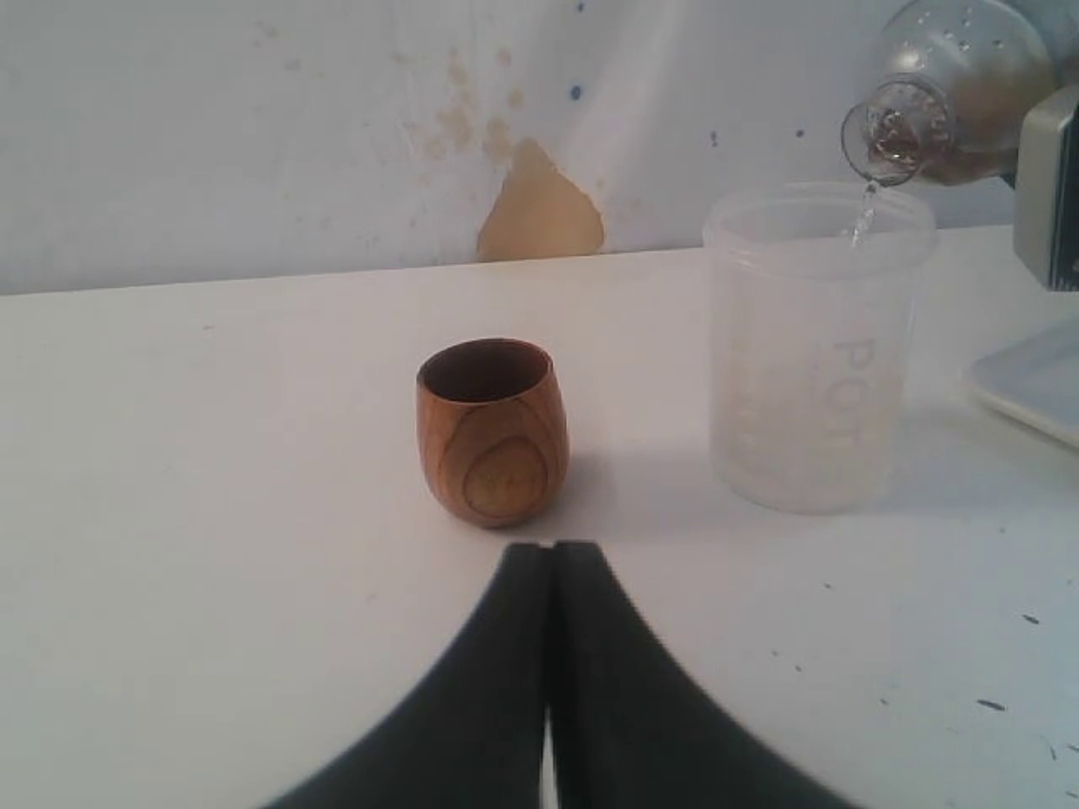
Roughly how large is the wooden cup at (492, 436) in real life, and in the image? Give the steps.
True size ≈ 9.2 cm
Opposite edges: (477, 340), (507, 525)
Size in the image = √((507 − 477)² + (525 − 340)²) = 187 px
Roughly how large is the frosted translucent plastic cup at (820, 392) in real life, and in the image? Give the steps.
True size ≈ 16.1 cm
Opposite edges: (820, 184), (820, 513)
Size in the image = 513 − 184 = 329 px
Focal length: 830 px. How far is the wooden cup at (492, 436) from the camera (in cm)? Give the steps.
Distance = focal length × true size / size in the image = 830 × 9.2 / 187 = 40.8 cm
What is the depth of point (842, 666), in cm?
32.4
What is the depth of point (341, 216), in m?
0.717
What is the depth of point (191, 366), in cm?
58.3
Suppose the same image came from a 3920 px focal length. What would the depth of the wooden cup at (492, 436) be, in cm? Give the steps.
Distance = focal length × true size / size in the image = 3920 × 9.2 / 187 = 192.9 cm
